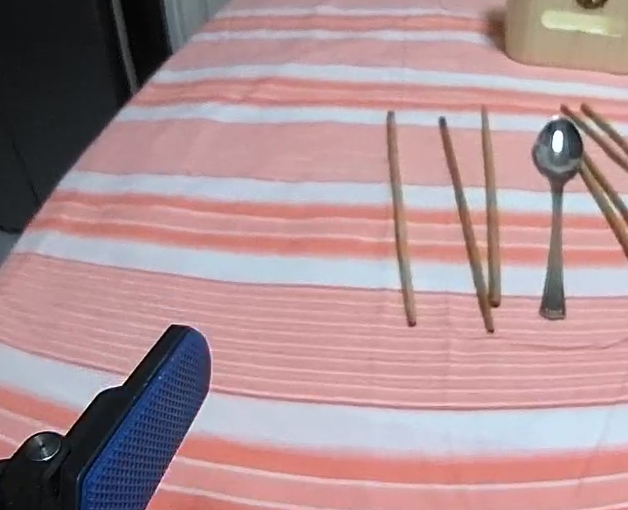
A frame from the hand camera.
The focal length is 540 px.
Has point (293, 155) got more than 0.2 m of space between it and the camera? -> yes
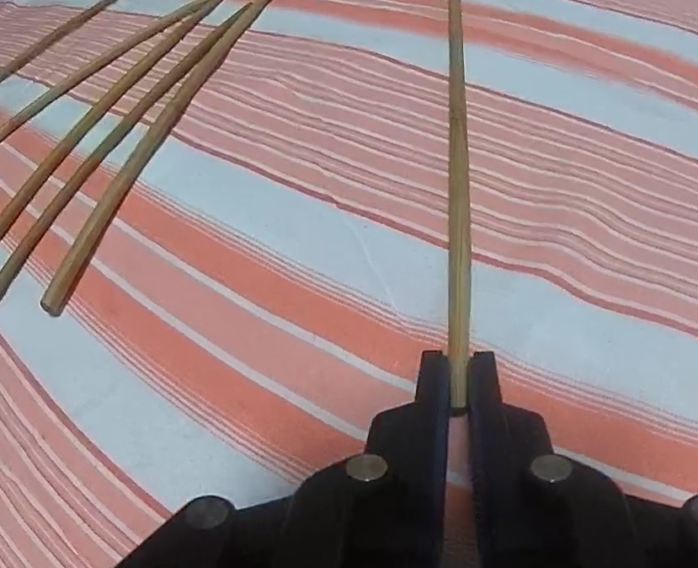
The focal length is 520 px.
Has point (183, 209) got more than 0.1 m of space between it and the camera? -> yes
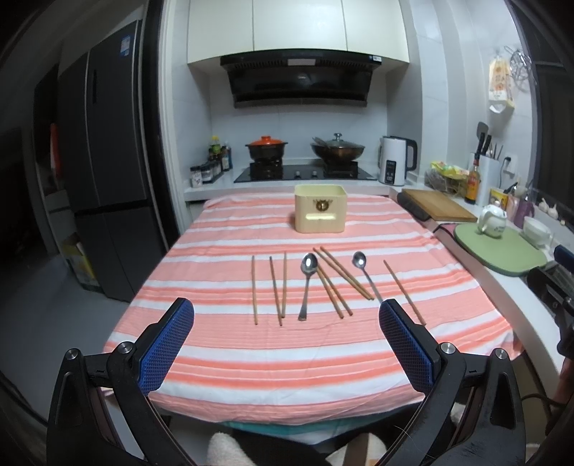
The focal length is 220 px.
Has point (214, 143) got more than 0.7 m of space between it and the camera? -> yes
